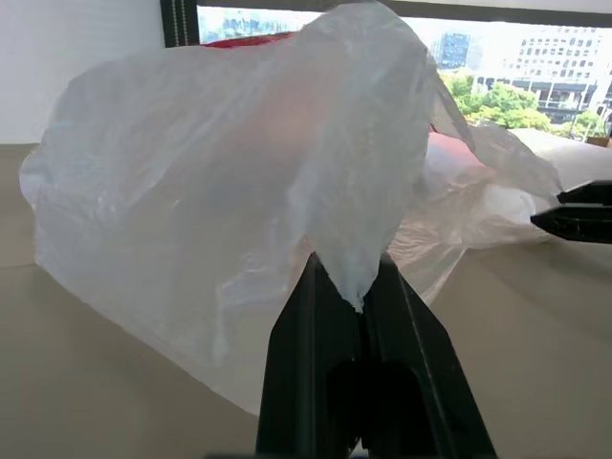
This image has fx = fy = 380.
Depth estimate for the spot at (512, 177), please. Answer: Around 0.260 metres
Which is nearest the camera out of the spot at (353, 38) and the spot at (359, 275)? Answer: The spot at (359, 275)
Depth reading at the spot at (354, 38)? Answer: Around 0.114 metres
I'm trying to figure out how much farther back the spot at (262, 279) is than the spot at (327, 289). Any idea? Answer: Around 0.033 metres
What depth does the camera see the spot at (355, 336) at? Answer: Around 0.064 metres
